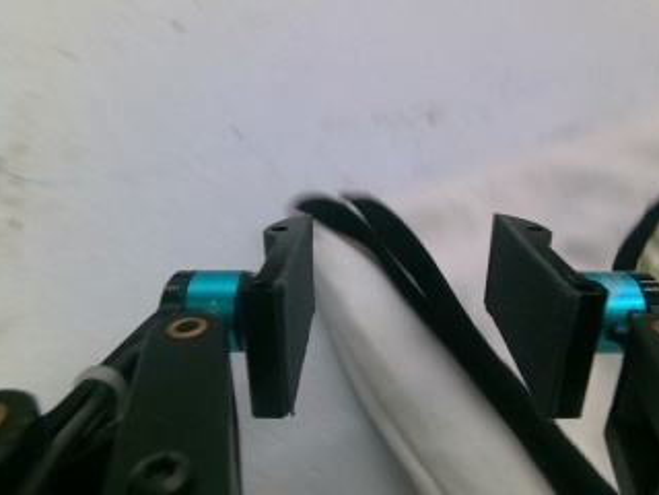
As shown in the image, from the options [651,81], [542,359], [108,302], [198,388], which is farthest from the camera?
[651,81]

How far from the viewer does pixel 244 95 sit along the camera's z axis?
0.217 metres

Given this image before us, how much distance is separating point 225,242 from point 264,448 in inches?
2.78

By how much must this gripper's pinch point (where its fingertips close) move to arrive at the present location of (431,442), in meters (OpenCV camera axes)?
(0.010, 0.051, 0.009)

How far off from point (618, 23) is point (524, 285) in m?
0.388

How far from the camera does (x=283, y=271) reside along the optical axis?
0.081 meters

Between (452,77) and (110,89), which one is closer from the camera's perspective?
(110,89)

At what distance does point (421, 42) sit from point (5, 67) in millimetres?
220

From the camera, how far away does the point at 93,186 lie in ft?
0.553

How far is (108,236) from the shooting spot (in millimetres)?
155

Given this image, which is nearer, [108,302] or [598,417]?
[598,417]

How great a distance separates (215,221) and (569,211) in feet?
0.486

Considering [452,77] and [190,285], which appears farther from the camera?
[452,77]

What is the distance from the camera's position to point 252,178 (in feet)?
0.592

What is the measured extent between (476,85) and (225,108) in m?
0.142

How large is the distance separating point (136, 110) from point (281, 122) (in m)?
0.062

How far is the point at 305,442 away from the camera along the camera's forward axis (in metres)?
0.117

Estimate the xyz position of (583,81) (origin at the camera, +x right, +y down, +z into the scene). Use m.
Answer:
(0.163, -0.107, 0.274)

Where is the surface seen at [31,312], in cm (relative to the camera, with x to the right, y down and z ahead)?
(-8.5, 1.9, 13.4)

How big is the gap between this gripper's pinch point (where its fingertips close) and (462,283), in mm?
55

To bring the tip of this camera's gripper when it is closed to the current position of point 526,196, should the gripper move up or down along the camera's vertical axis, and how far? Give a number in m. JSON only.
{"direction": "up", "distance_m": 0.024}

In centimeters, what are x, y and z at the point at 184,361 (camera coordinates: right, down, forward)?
(-2.0, 1.6, 6.3)

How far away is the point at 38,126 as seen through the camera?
0.186 m

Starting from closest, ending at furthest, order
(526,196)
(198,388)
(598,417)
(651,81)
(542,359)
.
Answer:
1. (198,388)
2. (542,359)
3. (598,417)
4. (526,196)
5. (651,81)

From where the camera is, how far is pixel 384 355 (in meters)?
0.135

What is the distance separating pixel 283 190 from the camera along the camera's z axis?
178mm

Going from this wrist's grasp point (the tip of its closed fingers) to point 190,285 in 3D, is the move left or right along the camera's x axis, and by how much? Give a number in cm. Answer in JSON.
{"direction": "left", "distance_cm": 4.3}
